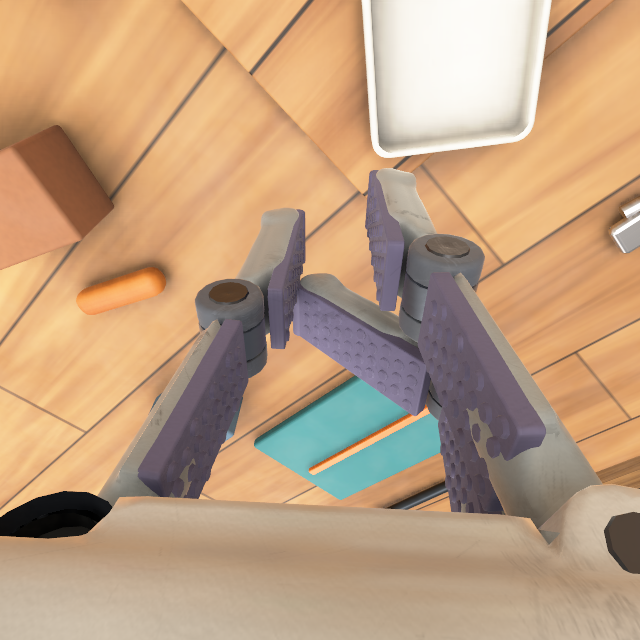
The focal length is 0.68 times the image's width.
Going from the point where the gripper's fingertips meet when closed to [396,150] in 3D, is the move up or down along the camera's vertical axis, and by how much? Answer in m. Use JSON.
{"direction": "up", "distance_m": 0.082}

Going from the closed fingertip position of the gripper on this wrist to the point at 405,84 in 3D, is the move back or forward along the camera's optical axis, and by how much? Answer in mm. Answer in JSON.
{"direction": "forward", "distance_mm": 122}

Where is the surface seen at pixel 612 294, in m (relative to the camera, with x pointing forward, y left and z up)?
(0.351, -0.233, 0.020)

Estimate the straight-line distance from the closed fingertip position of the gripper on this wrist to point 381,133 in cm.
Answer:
17.1

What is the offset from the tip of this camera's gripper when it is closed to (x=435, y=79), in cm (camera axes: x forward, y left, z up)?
(12.0, -6.1, 11.9)

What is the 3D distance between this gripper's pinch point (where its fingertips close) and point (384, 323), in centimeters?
2.8

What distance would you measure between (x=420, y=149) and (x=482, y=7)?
2.89 inches

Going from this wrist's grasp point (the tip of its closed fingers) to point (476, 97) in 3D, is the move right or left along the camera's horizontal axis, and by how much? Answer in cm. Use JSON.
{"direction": "right", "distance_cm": 8.6}

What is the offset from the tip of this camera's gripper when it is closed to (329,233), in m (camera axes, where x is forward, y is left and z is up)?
(0.200, -0.003, 0.048)

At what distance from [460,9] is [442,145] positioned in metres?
0.066

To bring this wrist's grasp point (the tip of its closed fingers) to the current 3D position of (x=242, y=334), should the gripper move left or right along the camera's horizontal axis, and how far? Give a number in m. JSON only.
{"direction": "left", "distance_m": 0.020}

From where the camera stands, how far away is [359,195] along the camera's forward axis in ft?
1.020

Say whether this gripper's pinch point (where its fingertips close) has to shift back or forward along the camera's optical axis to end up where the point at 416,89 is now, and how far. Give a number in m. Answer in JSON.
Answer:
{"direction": "forward", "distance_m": 0.123}

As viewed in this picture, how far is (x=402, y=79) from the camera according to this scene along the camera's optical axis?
25.0 cm

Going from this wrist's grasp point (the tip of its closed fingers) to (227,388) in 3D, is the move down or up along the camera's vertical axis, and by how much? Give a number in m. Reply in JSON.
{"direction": "down", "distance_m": 0.030}

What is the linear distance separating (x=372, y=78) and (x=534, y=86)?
0.086m

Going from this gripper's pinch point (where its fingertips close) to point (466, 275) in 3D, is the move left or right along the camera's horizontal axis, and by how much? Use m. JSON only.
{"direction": "right", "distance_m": 0.024}

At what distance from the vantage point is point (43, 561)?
0.119ft

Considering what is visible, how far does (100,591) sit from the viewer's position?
34mm

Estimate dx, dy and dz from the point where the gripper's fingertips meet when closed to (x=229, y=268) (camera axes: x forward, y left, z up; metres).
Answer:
(0.223, 0.076, 0.024)
